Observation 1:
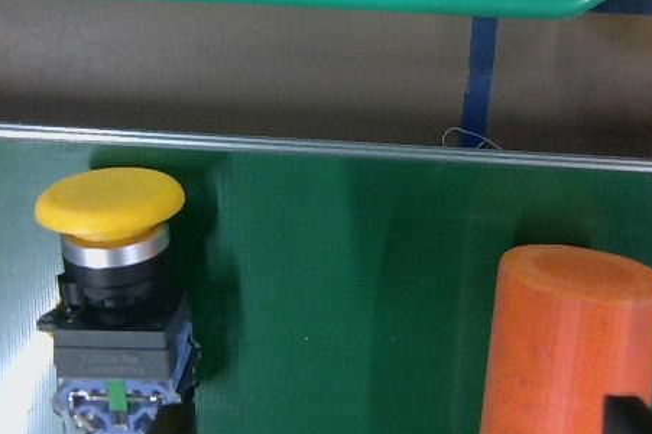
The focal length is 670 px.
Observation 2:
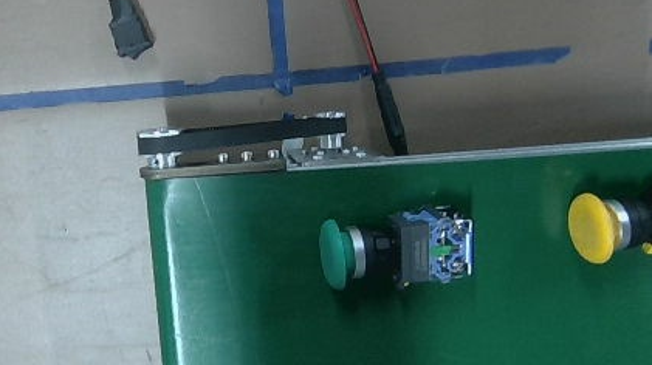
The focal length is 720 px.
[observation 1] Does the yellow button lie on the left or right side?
Left
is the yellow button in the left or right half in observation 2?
Right
